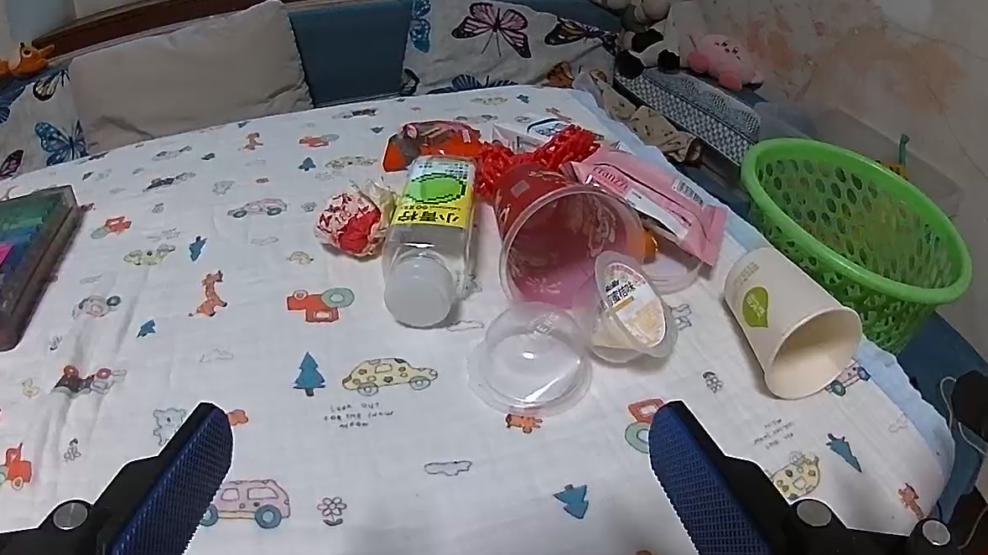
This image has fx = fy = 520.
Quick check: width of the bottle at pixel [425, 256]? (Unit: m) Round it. Approx. 0.06 m.
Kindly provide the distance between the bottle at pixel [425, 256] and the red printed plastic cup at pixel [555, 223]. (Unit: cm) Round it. Approx. 12 cm.
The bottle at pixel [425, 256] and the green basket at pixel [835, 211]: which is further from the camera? The green basket.
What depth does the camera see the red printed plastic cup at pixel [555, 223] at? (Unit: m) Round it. Approx. 0.38 m.
